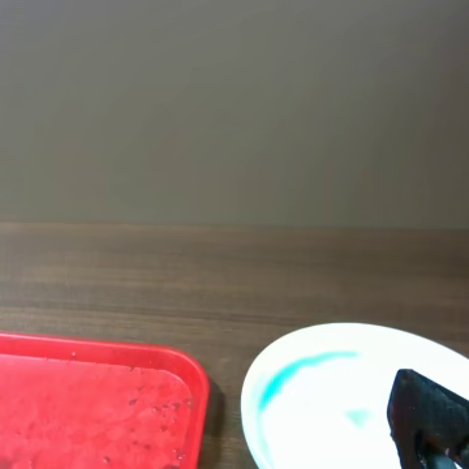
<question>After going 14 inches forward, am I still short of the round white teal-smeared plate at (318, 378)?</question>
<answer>No.</answer>
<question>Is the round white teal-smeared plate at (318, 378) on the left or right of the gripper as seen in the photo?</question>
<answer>For the round white teal-smeared plate at (318, 378), it's right.</answer>
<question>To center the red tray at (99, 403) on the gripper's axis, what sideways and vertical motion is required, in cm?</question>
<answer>To line the gripper up with the red tray at (99, 403) in its own frame, it should move 6.9 centimeters to the left and 18.8 centimeters down.</answer>
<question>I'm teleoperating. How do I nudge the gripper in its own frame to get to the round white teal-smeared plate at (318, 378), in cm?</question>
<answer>Using the gripper's own axes, the move from the fingertips to the round white teal-smeared plate at (318, 378) is 10.5 centimeters to the right, 17.5 centimeters down and 18.8 centimeters forward.</answer>
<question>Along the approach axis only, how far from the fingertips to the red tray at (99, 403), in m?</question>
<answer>0.174 meters more.</answer>
